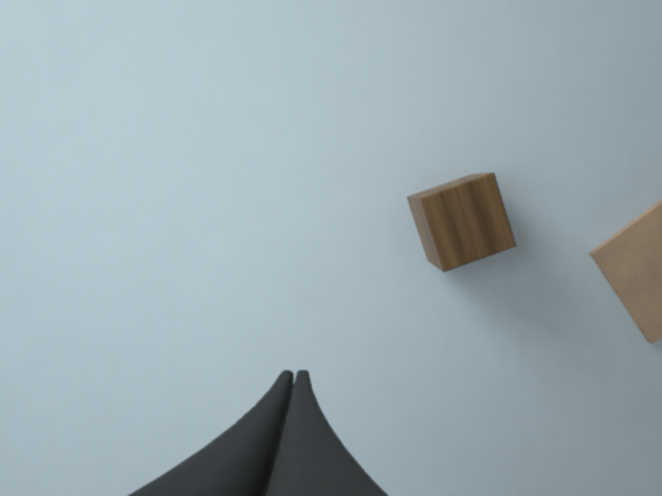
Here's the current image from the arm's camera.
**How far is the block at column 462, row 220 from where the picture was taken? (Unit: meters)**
Approx. 0.237 meters.

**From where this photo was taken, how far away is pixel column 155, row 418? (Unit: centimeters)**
Approx. 28.9 centimeters.

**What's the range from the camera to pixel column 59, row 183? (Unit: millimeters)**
Approx. 271 millimeters.

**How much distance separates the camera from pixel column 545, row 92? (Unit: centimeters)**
Approx. 26.8 centimeters.

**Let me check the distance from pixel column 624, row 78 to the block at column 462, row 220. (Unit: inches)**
Approx. 5.5 inches.

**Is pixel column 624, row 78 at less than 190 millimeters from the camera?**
No.

